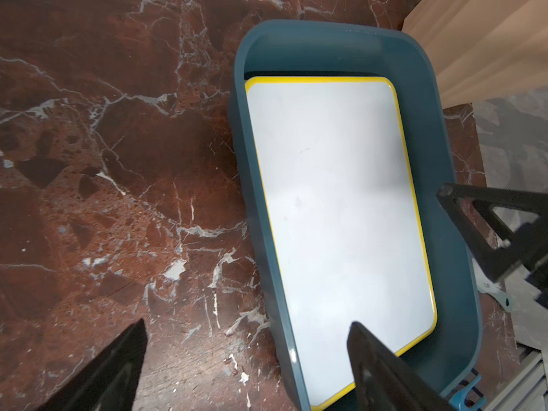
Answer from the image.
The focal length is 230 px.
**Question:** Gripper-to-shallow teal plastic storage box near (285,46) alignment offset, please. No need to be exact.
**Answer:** right by 0.04m and up by 0.11m

